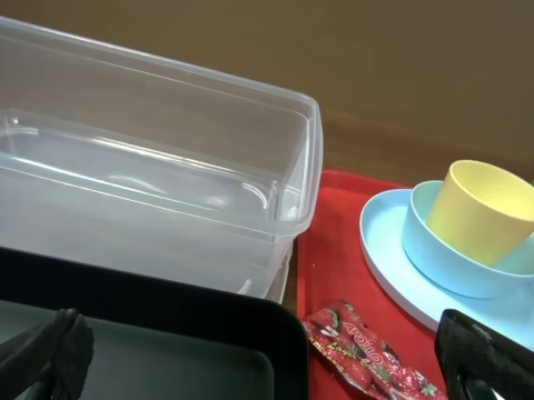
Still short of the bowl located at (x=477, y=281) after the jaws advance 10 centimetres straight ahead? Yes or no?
yes
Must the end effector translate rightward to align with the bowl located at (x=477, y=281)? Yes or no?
yes
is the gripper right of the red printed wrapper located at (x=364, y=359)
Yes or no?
no
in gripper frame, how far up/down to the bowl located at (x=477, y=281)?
Move the gripper 0.110 metres down.
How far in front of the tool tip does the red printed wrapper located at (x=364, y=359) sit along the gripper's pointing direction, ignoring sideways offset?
That'd be 0.097 metres.
